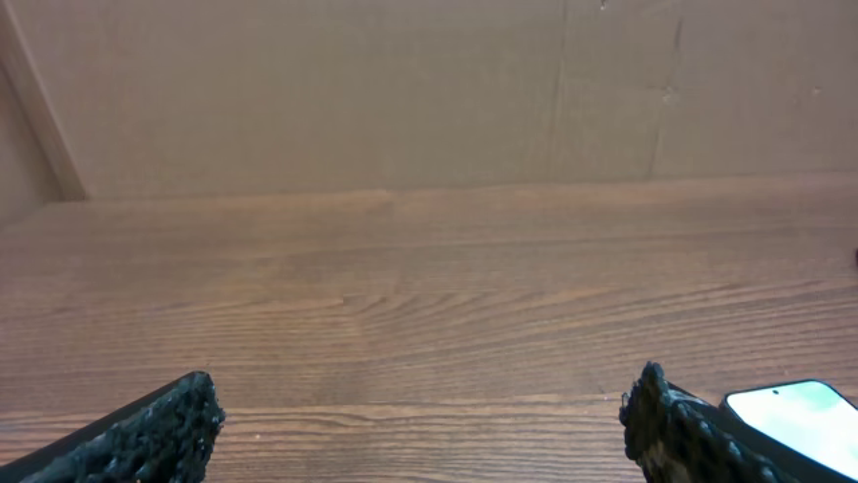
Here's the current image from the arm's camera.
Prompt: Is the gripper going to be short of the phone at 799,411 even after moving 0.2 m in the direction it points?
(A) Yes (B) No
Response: B

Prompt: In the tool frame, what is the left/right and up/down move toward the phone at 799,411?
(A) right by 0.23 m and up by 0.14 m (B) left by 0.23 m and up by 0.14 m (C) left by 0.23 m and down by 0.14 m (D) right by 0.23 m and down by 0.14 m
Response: D

